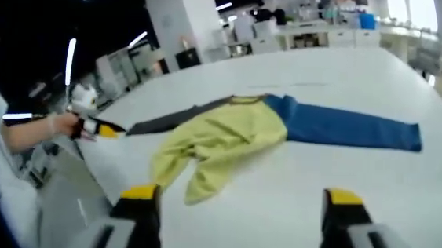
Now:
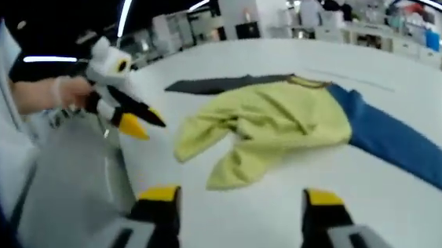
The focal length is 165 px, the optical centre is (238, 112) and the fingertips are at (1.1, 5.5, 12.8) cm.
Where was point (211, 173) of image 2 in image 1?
[185, 192]
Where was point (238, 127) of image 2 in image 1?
[196, 153]
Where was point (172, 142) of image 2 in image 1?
[148, 179]
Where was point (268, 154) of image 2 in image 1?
[224, 166]
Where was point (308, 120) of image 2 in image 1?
[250, 131]
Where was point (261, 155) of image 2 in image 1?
[219, 169]
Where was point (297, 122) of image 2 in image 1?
[240, 136]
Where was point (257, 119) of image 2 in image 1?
[210, 142]
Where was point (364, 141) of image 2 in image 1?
[300, 135]
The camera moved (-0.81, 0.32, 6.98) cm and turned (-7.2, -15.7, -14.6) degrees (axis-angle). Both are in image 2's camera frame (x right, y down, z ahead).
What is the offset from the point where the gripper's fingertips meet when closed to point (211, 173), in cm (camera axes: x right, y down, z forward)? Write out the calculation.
In image 1: (185, 192)
Lens distortion: too large to triangulate
Estimated depth: about 22.9 cm
Right of the camera: about -4.1 cm
Down from the camera: about 9.0 cm
From the fingertips = (right, down, depth) - fingertips = (-4.1, 9.0, 22.9) - (1.1, 5.5, 12.8) = (-5.2, 3.5, 10.1) cm
If I closed now, would that point be between the fingertips? no
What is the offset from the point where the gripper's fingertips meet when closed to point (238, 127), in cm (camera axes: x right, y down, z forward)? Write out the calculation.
In image 1: (196, 153)
Lens distortion: small
With the camera's turn undone = (196, 153) rotated by (7.2, 15.7, 14.6) degrees = (236, 125)
Parallax in x = 236 - 238 = -2 px, too small to triangulate
Estimated depth: about 28.5 cm
Right of the camera = (x - centre x) * depth / focal length = (238 - 238) * 28.5 / 165 = 0.0 cm
Down from the camera = (y - centre y) * depth / focal length = (127 - 112) * 28.5 / 165 = 2.6 cm
From the fingertips = (right, down, depth) - fingertips = (0.0, 2.6, 28.5) - (1.1, 5.5, 12.8) = (-1.1, -2.9, 15.7) cm
If I closed now, would that point be between the fingertips? no
